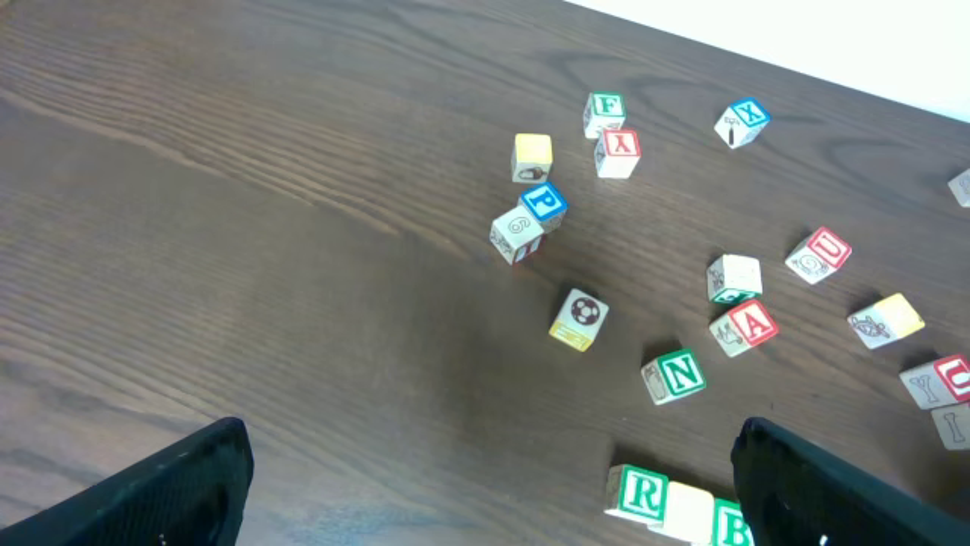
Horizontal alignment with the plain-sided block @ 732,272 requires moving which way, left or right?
Right
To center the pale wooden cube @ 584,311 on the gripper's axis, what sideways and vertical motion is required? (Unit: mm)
Right by 69 millimeters / down by 109 millimeters
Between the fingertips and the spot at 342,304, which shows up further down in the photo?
The fingertips
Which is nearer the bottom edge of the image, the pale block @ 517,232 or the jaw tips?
The jaw tips
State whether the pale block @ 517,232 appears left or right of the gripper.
Right
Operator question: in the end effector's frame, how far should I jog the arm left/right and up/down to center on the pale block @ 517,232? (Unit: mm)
Right by 22 millimeters / down by 67 millimeters
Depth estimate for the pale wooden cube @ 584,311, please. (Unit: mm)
356 millimeters
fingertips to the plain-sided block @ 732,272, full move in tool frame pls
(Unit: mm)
Right by 191 millimeters / down by 95 millimeters / forward by 274 millimeters
